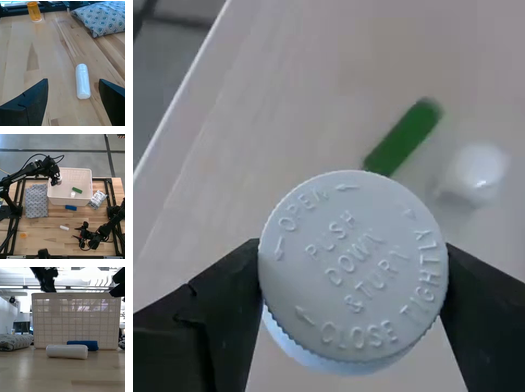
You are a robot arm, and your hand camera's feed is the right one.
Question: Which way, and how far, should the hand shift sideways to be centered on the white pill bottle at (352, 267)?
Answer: Should be 2 mm left.

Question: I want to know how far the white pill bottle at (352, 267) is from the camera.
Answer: Depth: 94 mm.

